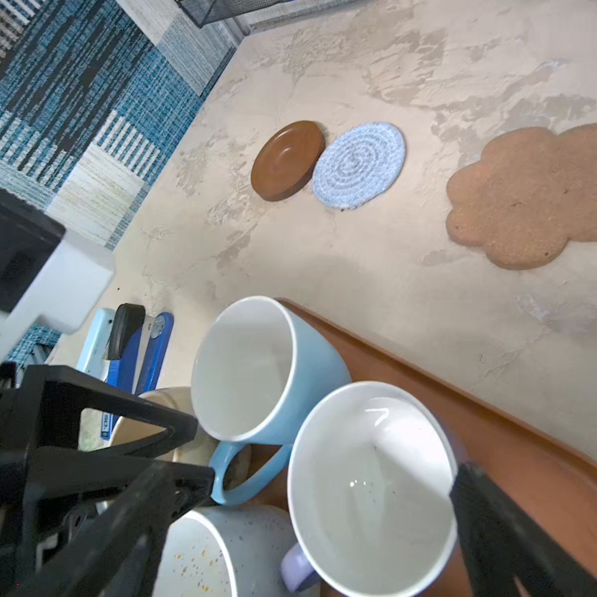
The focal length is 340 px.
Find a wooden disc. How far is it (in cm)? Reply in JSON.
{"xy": [283, 166], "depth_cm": 42.9}
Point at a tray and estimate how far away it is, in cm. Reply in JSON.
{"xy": [568, 494], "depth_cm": 18.3}
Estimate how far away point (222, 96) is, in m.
0.629
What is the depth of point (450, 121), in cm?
32.6
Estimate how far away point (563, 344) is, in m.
0.213
